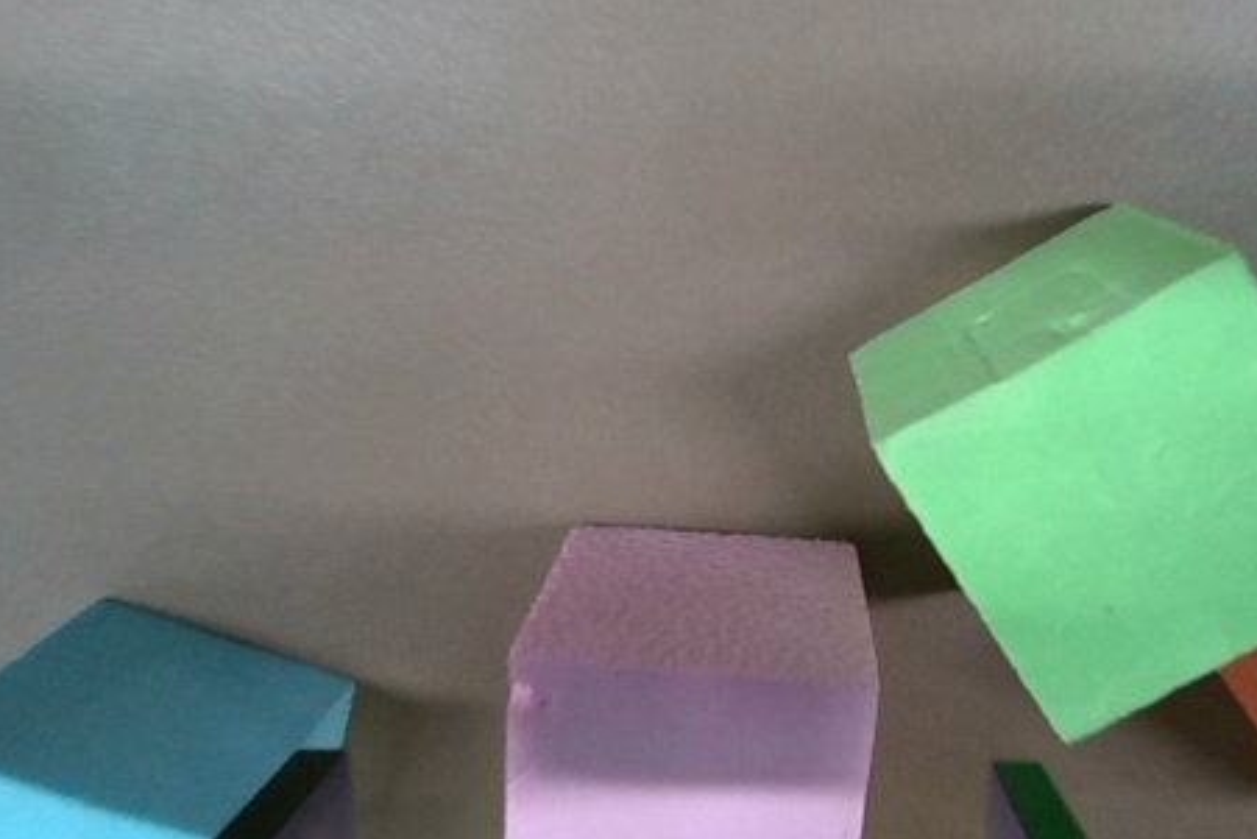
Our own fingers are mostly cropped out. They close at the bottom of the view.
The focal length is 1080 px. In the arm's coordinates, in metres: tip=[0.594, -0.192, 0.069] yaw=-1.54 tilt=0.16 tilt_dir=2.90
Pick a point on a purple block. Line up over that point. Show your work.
Purple block: at (695, 673)
Where the gripper would land: (678, 771)
Gap right in the image ≈ 0.004 m
Gap up in the image ≈ 0.018 m
Image right, in the arm's axes = (cos(yaw), sin(yaw)) = (cos(-1.54), sin(-1.54)) = (0.031, -1.000)
Image up, in the arm's axes = (-sin(yaw), cos(yaw)) = (1.000, 0.031)
Move = gap right × image right + gap up × image up = 0.004 × (0.031, -1.000) + 0.018 × (1.000, 0.031) = (0.018, -0.003) m
Goal = tip + move = (0.594, -0.192) + (0.018, -0.003) = (0.612, -0.195) m
Length of the move = √(0.018² + (-0.003)²) = 0.018 m
Lined up to begin with (within 0.02 m)? 0.018 < 0.02, so yes
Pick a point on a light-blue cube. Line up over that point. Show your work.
Light-blue cube: at (82, 770)
Where the gripper would land: (678, 771)
Gap right in the image ≈ -0.109 m
Gap up in the image ≈ -0.009 m
Image right, in the arm's axes = (cos(yaw), sin(yaw)) = (cos(-1.54), sin(-1.54)) = (0.031, -1.000)
Image up, in the arm's axes = (-sin(yaw), cos(yaw)) = (1.000, 0.031)
Move = gap right × image right + gap up × image up = -0.109 × (0.031, -1.000) + (-0.009) × (1.000, 0.031) = (-0.012, 0.109) m
Goal = tip + move = (0.594, -0.192) + (-0.012, 0.109) = (0.582, -0.083) m
Length of the move = √((-0.012)² + 0.109²) = 0.110 m
Lined up to begin with (within 0.02 m)? 0.110 ≥ 0.02, so no
